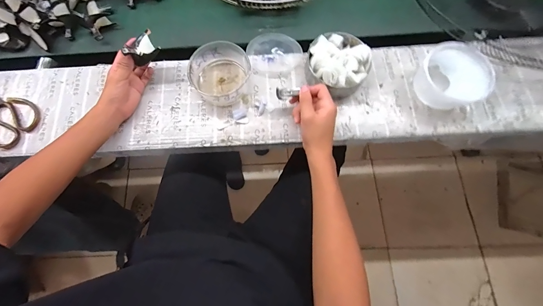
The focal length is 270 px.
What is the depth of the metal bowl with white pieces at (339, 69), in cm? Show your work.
Edge pixels: (339, 31), (339, 98)
True size ≈ 13.1 cm
Size in pixels = 98 − 31 = 67 px
Depth = focal length × true size ÷ size in pixels = 270 × 13.1 ÷ 67 = 52.8 cm
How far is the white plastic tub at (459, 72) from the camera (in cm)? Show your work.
Edge pixels: (412, 79), (495, 79)
True size ≈ 15.6 cm
Size in pixels = 495 − 412 = 83 px
Depth = focal length × true size ÷ size in pixels = 270 × 15.6 ÷ 83 = 50.7 cm
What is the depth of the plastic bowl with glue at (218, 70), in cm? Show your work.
Edge pixels: (218, 40), (219, 106)
True size ≈ 13.1 cm
Size in pixels = √((219 − 218)² + (106 − 40)²) = 66 px
Depth = focal length × true size ÷ size in pixels = 270 × 13.1 ÷ 66 = 53.6 cm
